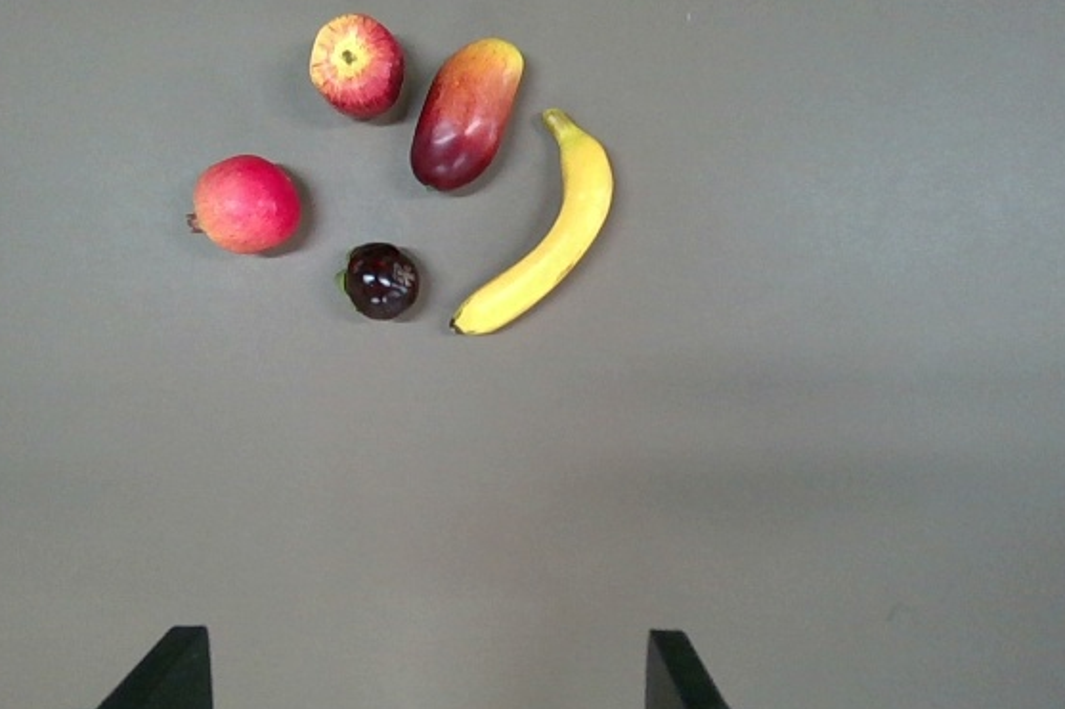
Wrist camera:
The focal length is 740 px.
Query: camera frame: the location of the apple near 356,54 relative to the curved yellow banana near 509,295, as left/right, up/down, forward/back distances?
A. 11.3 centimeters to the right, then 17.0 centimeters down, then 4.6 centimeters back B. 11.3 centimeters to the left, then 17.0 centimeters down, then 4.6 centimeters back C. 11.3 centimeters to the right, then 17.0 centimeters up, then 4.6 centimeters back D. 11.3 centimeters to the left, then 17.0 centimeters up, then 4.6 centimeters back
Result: D
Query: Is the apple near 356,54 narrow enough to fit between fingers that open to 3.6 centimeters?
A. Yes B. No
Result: B
